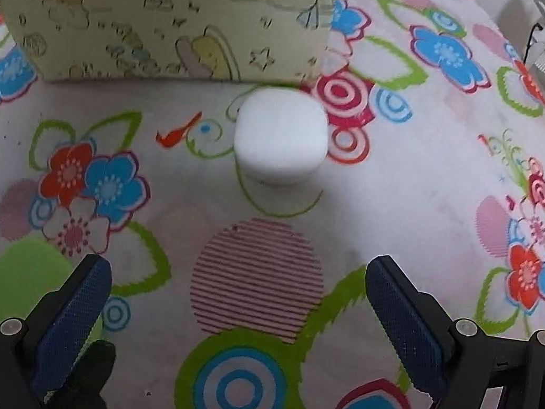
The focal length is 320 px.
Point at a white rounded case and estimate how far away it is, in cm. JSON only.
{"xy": [281, 136], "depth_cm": 15.4}
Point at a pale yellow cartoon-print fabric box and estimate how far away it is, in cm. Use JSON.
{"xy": [166, 7], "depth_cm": 14.6}
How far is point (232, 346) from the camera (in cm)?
12.1
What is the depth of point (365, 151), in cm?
17.1
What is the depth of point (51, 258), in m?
0.132
